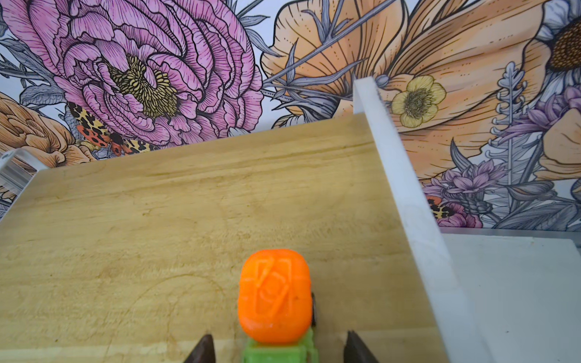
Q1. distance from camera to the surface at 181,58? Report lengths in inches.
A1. Around 13.1 in.

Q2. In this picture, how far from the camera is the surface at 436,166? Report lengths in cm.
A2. Around 39.6 cm.

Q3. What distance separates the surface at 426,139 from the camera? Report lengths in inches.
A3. Around 14.3 in.

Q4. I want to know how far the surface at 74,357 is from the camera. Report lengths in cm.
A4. Around 10.9 cm.

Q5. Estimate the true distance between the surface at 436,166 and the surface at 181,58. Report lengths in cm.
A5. Around 39.4 cm.

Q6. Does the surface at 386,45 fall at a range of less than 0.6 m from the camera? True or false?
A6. True.

